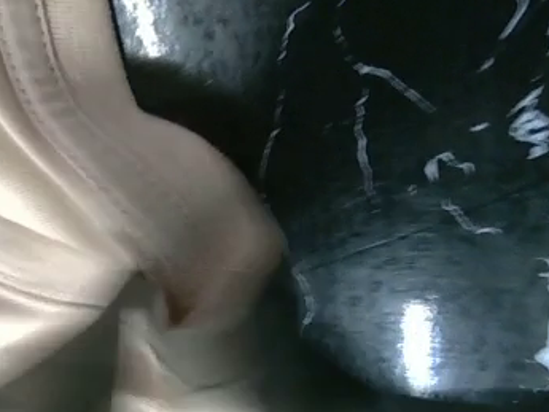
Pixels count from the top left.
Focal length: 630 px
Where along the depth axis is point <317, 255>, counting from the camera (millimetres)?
151 millimetres
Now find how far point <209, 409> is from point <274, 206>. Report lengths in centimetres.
4.8 centimetres
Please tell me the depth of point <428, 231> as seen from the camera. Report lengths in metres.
0.142 metres
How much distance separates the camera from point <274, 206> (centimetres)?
14.5 centimetres
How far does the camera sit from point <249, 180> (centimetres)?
14.2 centimetres
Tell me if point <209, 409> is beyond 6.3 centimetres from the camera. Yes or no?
yes
